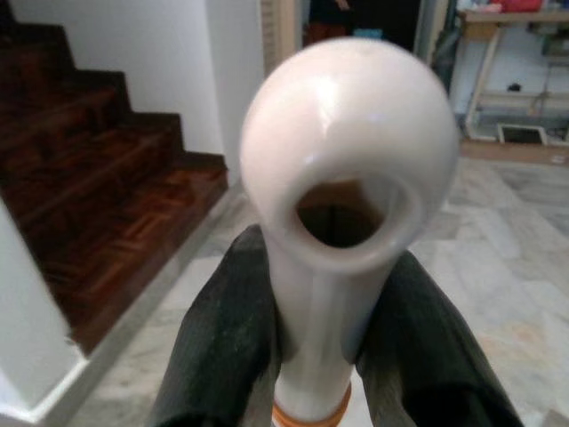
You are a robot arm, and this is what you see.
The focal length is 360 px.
What's the 3D distance point <524, 323> to point <368, 305>?
Options: 1.179 metres | 2.104 metres
1.179 metres
When you look at this photo, can you tell me which of the two, point <368, 305> or point <95, 312>, is positioned farther away from the camera that took it?
Options: point <95, 312> | point <368, 305>
point <95, 312>
So is point <316, 333> further from the camera than 0.12 metres, would you say?
Options: No | Yes
No
Out of point <123, 309> and point <43, 292>, which is closer in?
Options: point <123, 309> | point <43, 292>
point <43, 292>
distance point <316, 333> and point <95, 312>
Options: 1.826 metres | 0.950 metres | 3.509 metres | 0.494 metres
0.950 metres
Which has the lower depth value, point <524, 323> or point <399, 298>?
Options: point <524, 323> | point <399, 298>
point <399, 298>
how far apart point <43, 292> and point <123, 309>
Options: 0.109 metres | 0.227 metres | 0.474 metres
0.227 metres
